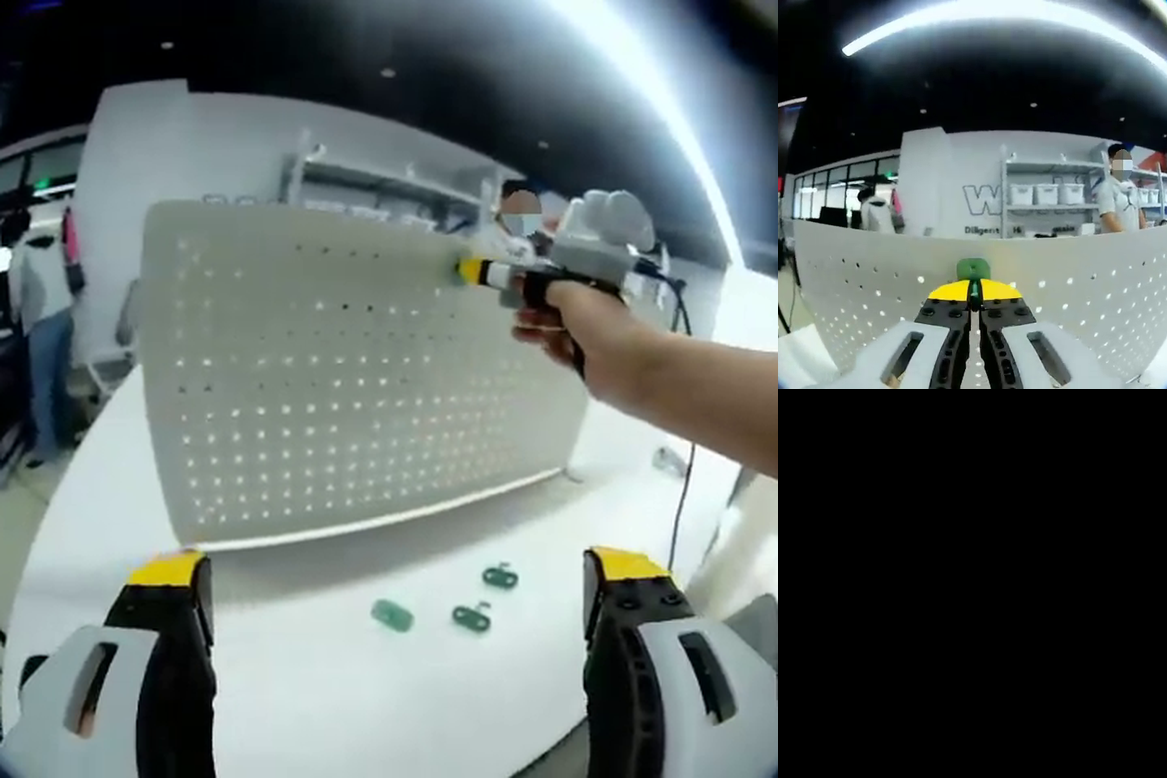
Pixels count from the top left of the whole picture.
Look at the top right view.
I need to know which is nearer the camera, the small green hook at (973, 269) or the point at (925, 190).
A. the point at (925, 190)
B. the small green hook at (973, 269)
B
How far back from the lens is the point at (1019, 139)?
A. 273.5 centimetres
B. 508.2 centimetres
A
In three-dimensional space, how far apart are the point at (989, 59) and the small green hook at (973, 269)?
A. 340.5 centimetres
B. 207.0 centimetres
B
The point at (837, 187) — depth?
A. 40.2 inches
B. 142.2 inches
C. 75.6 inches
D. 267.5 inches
B
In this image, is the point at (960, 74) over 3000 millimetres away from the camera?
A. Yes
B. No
B
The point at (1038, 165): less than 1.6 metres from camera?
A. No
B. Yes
A
